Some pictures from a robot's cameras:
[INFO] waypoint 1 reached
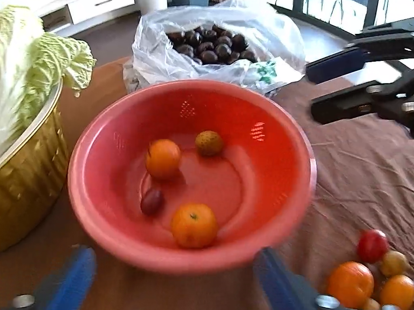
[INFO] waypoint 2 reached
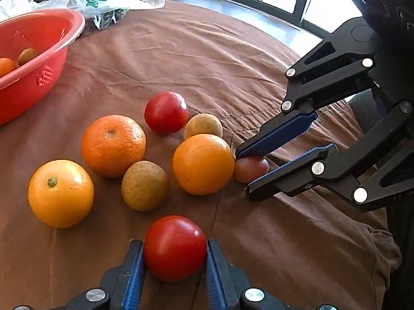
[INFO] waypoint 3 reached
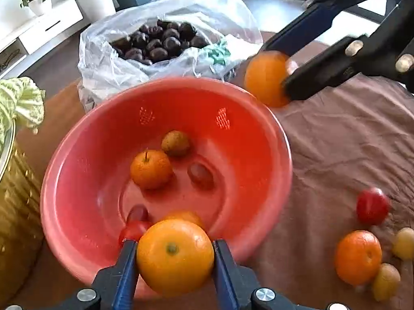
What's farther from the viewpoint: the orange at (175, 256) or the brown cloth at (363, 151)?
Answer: Checking the orange at (175, 256) against the brown cloth at (363, 151), the farther from the camera turns out to be the brown cloth.
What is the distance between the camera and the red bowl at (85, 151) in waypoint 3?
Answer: The red bowl at (85, 151) in waypoint 3 appears at a camera distance of 8.9 in.
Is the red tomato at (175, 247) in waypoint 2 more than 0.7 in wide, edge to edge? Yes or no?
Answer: yes
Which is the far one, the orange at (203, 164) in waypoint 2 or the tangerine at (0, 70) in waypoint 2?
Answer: For the orange at (203, 164) in waypoint 2 versus the tangerine at (0, 70) in waypoint 2, the deeper object is the tangerine.
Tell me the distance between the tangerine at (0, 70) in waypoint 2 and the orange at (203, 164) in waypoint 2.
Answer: The straight-line distance between the tangerine at (0, 70) in waypoint 2 and the orange at (203, 164) in waypoint 2 is 9.3 in.
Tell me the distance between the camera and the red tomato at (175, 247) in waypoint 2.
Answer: The range from the camera to the red tomato at (175, 247) in waypoint 2 is 4.1 in.
